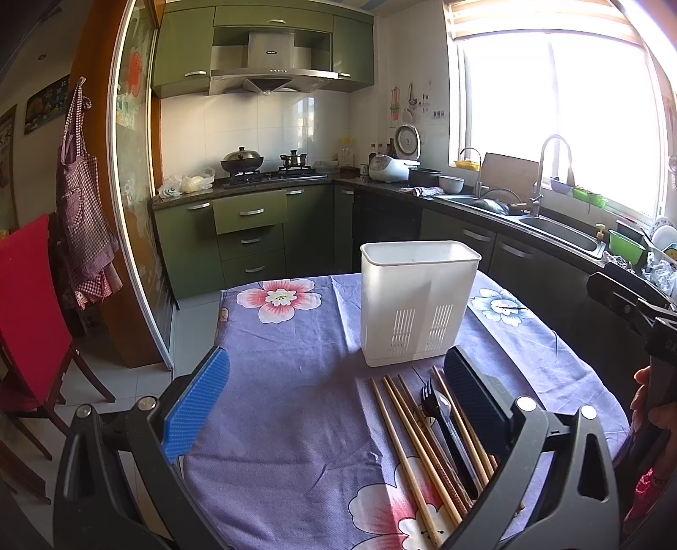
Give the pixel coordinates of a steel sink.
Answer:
(559,235)

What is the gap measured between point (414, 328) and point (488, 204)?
1.02 m

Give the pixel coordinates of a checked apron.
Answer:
(80, 199)

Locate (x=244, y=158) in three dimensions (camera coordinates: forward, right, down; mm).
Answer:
(1603, -639, -828)

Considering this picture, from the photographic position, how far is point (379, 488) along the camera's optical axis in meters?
0.19

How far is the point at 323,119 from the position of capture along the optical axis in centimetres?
211.7

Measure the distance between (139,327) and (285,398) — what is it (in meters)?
1.19

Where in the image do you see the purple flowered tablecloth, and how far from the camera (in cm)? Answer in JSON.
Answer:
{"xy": [295, 423], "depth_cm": 26.0}

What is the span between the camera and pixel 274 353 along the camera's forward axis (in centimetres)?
36.5

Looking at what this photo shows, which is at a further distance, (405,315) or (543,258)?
(543,258)

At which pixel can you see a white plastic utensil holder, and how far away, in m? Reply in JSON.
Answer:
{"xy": [417, 301], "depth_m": 0.292}

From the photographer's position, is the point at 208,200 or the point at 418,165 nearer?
the point at 208,200

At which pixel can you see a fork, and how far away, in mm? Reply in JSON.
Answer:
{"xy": [440, 406], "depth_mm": 261}

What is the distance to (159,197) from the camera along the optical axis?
142.6 centimetres

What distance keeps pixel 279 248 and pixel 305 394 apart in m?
1.63

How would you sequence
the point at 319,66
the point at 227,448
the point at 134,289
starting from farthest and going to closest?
the point at 319,66 → the point at 134,289 → the point at 227,448

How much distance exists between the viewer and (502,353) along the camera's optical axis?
0.34 m

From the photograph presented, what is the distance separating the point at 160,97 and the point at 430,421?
94.30 inches

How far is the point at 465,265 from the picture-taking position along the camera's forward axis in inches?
10.96

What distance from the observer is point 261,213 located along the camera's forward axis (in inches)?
61.94

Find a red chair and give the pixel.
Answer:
(29, 313)

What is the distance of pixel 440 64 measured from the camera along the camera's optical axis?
1.24 metres

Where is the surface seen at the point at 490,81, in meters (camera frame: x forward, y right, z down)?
(1.092, 0.994, -1.266)
